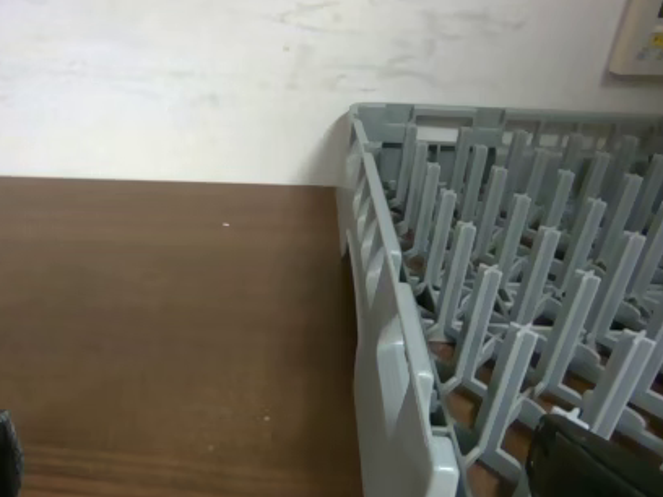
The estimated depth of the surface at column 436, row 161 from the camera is 59.7 cm.
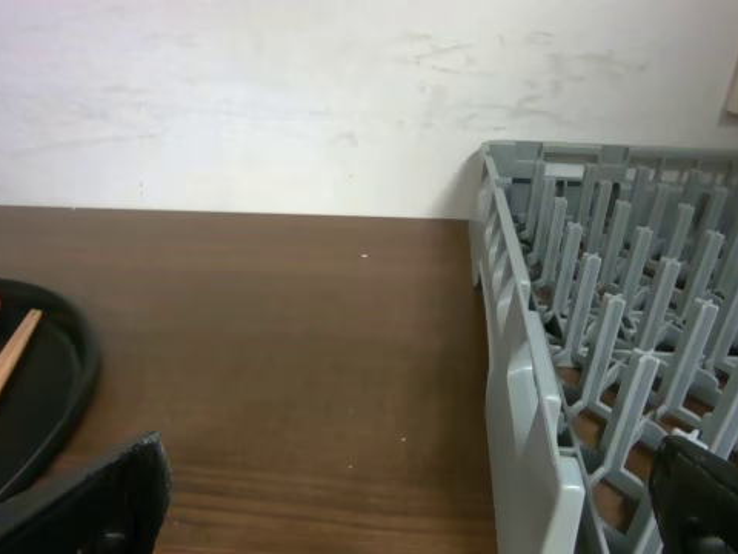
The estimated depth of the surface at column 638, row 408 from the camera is 24.8 cm.
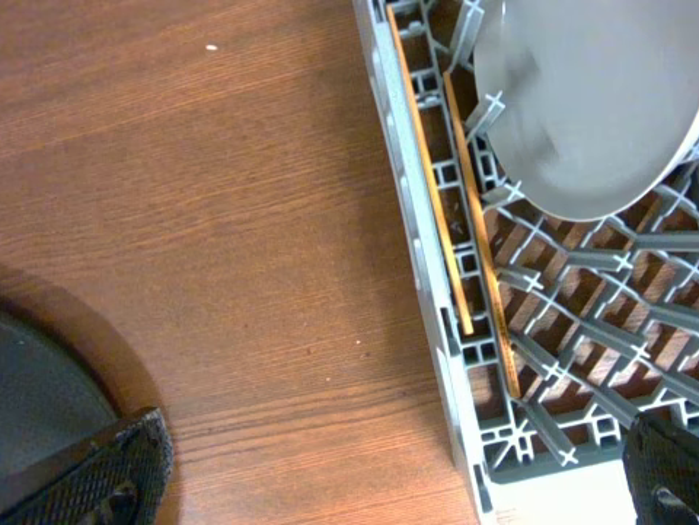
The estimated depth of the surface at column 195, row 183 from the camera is 38.6 cm.
